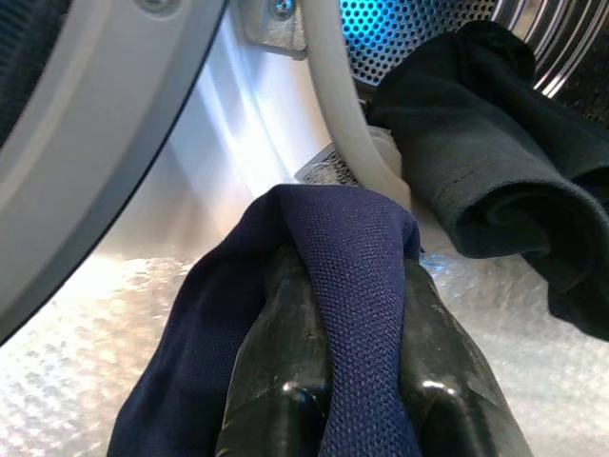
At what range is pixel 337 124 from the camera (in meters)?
0.153

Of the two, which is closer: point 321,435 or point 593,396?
point 321,435

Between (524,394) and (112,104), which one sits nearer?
(112,104)

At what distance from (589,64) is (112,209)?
698mm

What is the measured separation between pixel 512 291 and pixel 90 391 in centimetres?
18.6

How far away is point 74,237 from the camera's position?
0.325ft

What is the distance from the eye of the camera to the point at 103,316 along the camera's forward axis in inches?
5.60

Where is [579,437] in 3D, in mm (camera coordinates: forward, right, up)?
(206, 144, -110)

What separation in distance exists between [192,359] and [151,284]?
54 mm

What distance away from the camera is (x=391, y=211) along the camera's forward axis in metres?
0.082

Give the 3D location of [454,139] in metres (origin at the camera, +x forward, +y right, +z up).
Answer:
(0.157, 0.060, 0.037)

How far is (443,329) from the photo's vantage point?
0.062 metres

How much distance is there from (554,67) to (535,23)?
0.073m

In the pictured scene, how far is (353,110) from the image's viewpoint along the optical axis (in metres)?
0.152

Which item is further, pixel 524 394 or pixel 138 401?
pixel 524 394

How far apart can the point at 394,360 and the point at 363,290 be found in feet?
0.038

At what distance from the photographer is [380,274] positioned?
0.216ft

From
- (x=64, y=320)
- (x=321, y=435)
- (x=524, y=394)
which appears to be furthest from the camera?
(x=524, y=394)

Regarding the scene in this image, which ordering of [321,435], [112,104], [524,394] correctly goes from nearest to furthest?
[321,435] → [112,104] → [524,394]

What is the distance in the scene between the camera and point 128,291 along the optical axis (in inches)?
5.57

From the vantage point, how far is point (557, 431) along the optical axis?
7.97 inches

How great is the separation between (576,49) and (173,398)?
0.709m

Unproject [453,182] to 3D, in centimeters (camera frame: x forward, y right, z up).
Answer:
(13.6, 5.1, 1.7)
